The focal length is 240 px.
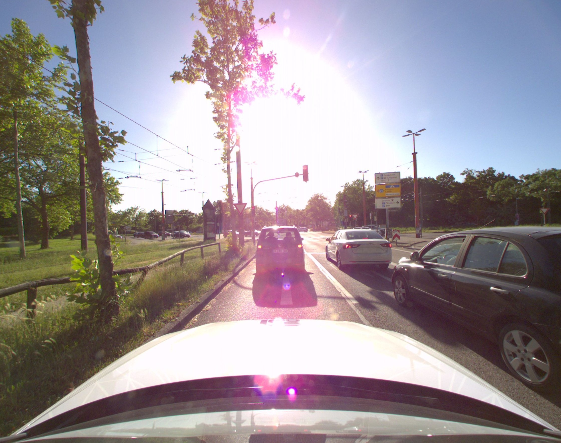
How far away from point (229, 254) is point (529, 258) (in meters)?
10.6

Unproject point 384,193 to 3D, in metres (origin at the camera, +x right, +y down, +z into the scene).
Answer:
(9.48, -2.45, 22.38)

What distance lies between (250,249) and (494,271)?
11962mm

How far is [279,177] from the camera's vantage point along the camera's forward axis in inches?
700

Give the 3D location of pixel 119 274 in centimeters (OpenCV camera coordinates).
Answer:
(-250, 82, 370)

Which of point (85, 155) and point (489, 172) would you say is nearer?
point (85, 155)

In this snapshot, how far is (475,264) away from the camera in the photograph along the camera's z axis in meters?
3.36

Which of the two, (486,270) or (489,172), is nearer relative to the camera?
(486,270)

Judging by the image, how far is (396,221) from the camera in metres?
69.9

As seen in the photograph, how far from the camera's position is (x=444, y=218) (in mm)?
63120

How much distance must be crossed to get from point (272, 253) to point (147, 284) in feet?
13.4

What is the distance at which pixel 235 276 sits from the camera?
7.59m

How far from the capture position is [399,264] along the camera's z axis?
488 cm

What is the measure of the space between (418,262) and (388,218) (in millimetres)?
76642

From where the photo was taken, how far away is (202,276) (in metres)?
6.70

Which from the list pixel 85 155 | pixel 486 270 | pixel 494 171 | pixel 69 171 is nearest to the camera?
pixel 486 270

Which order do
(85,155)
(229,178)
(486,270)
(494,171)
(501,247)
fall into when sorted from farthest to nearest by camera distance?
(494,171), (229,178), (85,155), (486,270), (501,247)

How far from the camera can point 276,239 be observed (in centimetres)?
982

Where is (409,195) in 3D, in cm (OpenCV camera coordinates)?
(3301, -662, 6327)

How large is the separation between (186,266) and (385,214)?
6907 cm

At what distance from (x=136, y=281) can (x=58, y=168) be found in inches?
964

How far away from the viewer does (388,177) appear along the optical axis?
22324mm

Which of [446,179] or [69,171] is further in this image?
[446,179]
